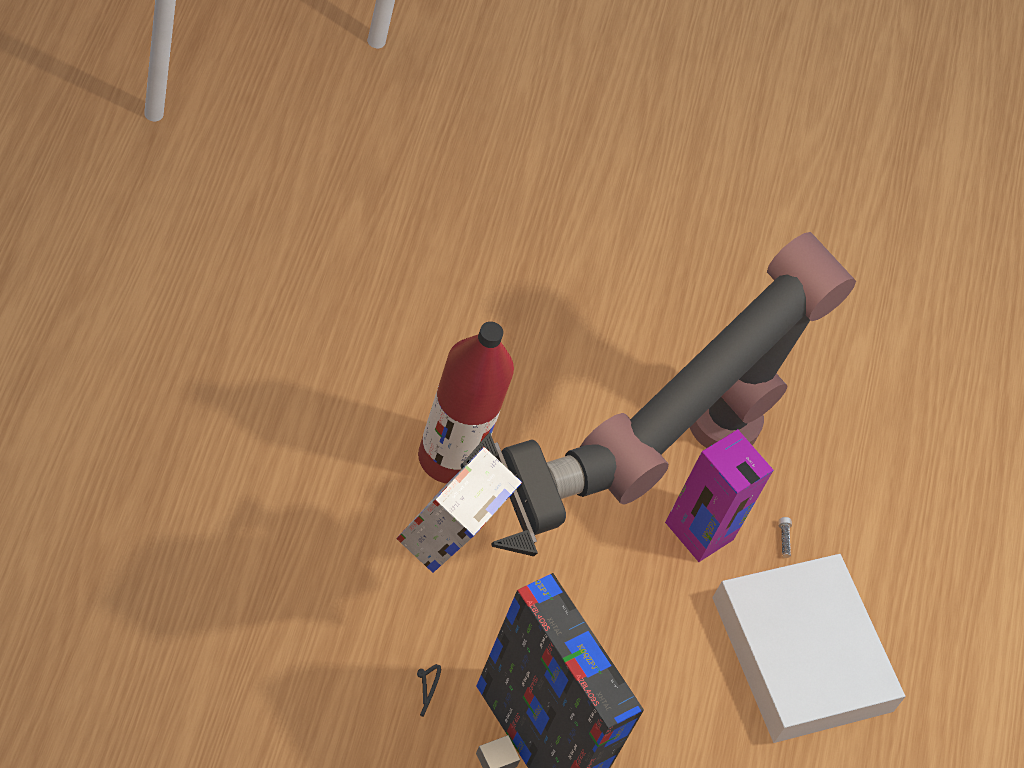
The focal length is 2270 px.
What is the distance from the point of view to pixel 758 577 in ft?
10.03

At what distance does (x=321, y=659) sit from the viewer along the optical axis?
2921 mm

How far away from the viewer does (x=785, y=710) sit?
9.697 feet

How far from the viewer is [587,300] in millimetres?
3315

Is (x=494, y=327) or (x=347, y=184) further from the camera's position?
(x=347, y=184)

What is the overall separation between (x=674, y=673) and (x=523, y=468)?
1.300 ft

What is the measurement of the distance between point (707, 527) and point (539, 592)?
404 mm

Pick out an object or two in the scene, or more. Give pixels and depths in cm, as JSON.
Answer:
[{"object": "block", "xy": [498, 754], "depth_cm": 287.1}]

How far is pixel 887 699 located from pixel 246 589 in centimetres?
85.5

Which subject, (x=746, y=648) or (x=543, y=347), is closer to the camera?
(x=746, y=648)

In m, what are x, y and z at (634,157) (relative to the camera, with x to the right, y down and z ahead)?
(0.188, -0.347, 3.480)

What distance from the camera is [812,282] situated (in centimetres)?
292.9

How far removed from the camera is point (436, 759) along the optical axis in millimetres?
2877

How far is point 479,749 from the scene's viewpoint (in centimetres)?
287.5

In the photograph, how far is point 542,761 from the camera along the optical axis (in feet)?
9.34

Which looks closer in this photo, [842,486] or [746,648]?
[746,648]

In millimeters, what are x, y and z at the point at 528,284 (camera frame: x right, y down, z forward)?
(24, -145, 3310)

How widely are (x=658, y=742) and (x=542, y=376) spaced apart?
22.45 inches
